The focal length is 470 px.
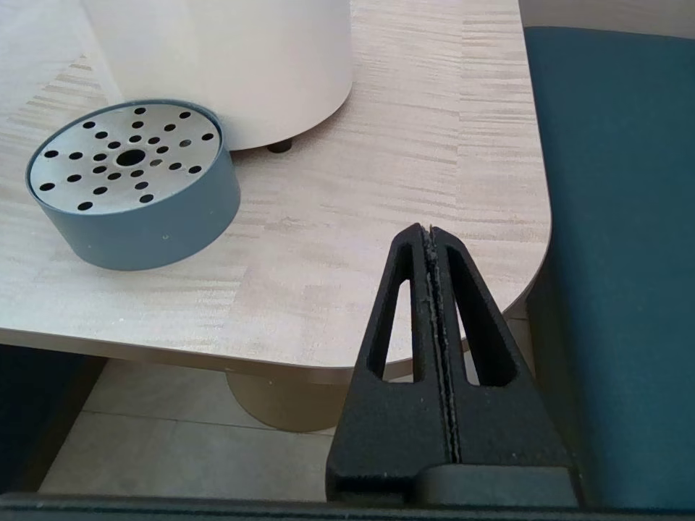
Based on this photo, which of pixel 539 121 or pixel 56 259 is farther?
pixel 539 121

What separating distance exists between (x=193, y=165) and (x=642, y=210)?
0.735 m

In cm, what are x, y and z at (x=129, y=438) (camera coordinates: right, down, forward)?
(-46.7, 38.4, 103.2)

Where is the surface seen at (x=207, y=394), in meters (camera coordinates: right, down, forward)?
(-0.317, 0.305, 1.083)

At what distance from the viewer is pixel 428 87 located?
0.443m

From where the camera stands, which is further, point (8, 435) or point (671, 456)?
point (8, 435)

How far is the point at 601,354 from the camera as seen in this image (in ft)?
1.917

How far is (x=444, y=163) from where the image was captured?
1.214 feet

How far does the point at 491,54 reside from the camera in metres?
0.480

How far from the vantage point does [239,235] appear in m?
0.329

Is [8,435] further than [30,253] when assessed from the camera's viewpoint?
Yes

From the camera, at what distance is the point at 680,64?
1.029m

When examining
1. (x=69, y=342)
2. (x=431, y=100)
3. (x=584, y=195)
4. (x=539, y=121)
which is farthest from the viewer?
(x=539, y=121)

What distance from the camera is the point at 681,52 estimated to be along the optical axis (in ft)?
3.504

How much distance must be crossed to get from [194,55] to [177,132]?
2.05 inches

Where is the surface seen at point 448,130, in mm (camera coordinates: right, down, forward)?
(88, -112, 397)

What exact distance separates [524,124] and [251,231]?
0.253 metres

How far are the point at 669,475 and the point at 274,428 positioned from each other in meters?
0.750

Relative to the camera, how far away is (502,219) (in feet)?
1.076

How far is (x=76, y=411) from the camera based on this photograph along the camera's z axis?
1.043 metres

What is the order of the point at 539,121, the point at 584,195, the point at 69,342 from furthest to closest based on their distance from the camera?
the point at 539,121
the point at 584,195
the point at 69,342

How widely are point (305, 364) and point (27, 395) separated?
2.874 feet

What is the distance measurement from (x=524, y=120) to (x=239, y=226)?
0.264 m
